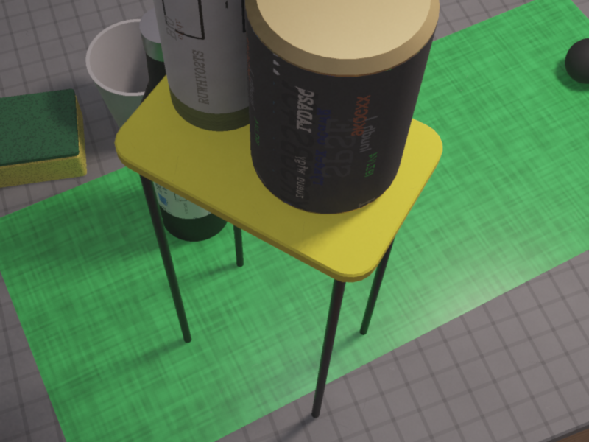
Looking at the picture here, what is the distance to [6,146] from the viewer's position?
0.67m

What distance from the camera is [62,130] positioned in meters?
0.68

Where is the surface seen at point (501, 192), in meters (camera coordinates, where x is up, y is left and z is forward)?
(0.025, -0.183, 0.706)

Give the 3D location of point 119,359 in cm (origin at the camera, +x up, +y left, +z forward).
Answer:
(-10.8, 13.7, 62.3)

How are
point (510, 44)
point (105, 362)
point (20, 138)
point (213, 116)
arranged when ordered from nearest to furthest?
1. point (213, 116)
2. point (105, 362)
3. point (20, 138)
4. point (510, 44)

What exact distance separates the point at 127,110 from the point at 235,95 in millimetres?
308

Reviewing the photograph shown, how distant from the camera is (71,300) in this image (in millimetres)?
646

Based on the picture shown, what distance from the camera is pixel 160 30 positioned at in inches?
14.00

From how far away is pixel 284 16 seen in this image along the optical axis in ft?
0.96

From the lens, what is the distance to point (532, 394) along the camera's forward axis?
618 mm

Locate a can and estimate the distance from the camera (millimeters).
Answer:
(333, 95), 295 millimeters

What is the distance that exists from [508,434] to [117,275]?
33.4cm

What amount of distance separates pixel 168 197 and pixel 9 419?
0.20 metres

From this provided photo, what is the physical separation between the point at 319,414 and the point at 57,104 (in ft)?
1.13

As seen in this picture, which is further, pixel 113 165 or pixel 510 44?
pixel 510 44

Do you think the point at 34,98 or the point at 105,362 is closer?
the point at 105,362

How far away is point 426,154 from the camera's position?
0.40 meters

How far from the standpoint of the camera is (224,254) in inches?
26.34
